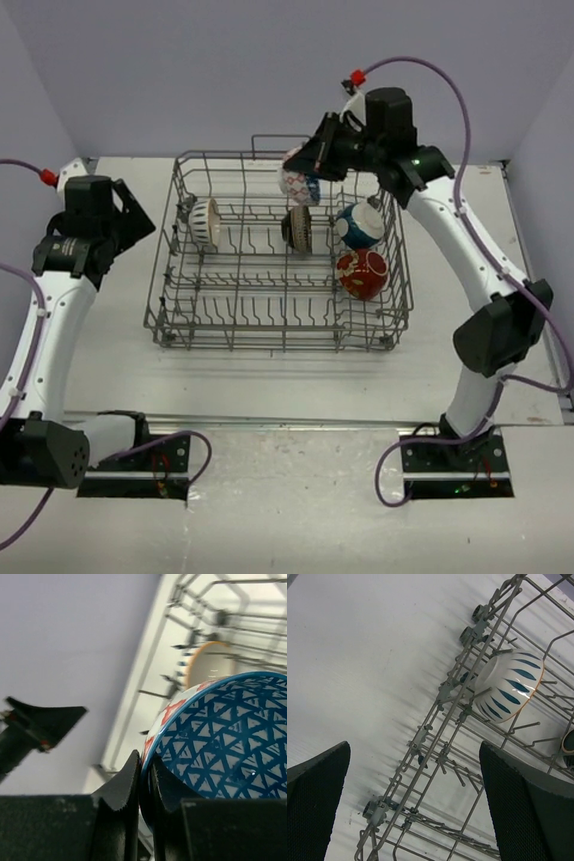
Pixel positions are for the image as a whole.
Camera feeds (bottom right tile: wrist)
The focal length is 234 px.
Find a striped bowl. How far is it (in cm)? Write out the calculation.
Position in the image: (509, 686)
Edge pixels: (482, 712), (533, 651)
Size in the image = sqrt((533 - 482)**2 + (712 - 651)**2) = 80 px
True size ~ 10.6 cm
Distance from the camera = focal length * true size / size in the image = 234 * 10.6 / 80 = 31.0 cm
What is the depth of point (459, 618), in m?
0.412
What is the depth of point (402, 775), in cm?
38.5
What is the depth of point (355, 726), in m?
0.370
